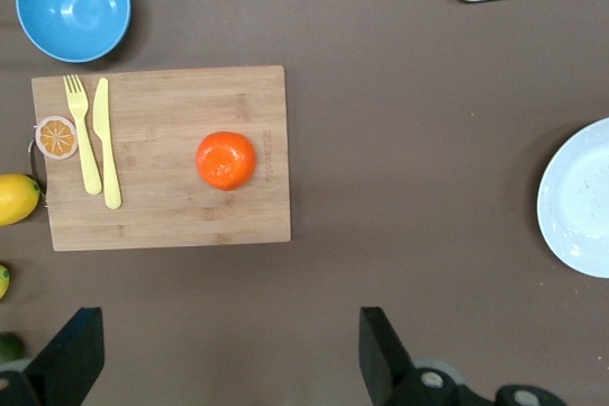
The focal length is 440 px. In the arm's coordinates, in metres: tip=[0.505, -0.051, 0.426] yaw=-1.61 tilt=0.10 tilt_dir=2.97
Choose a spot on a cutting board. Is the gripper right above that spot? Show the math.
Cutting board: at (164, 110)
Going straight down, the gripper lands at: (255, 140)
Gap right in the image ≈ -0.118 m
Gap up in the image ≈ 0.042 m
Image right, in the arm's axes = (cos(yaw), sin(yaw)) = (cos(-1.61), sin(-1.61)) = (-0.039, -0.999)
Image up, in the arm's axes = (-sin(yaw), cos(yaw)) = (0.999, -0.039)
Move = gap right × image right + gap up × image up = -0.118 × (-0.039, -0.999) + 0.042 × (0.999, -0.039) = (0.047, 0.116) m
Target = tip + move = (0.505, -0.051) + (0.047, 0.116) = (0.552, 0.065) m
Length of the move = √(0.047² + 0.116²) = 0.125 m
Lined up (within 0.02 m)? 0.125 ≥ 0.02, so no
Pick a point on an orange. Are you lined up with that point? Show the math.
Orange: at (225, 153)
Going straight down, the gripper lands at: (255, 140)
Gap right in the image ≈ -0.035 m
Gap up in the image ≈ -0.004 m
Image right, in the arm's axes = (cos(yaw), sin(yaw)) = (cos(-1.61), sin(-1.61)) = (-0.039, -0.999)
Image up, in the arm's axes = (-sin(yaw), cos(yaw)) = (0.999, -0.039)
Move = gap right × image right + gap up × image up = -0.035 × (-0.039, -0.999) + (-0.004) × (0.999, -0.039) = (-0.003, 0.035) m
Target = tip + move = (0.505, -0.051) + (-0.003, 0.035) = (0.502, -0.016) m
Length of the move = √((-0.003)² + 0.035²) = 0.035 m
Lined up (within 0.02 m)? 0.035 ≥ 0.02, so no
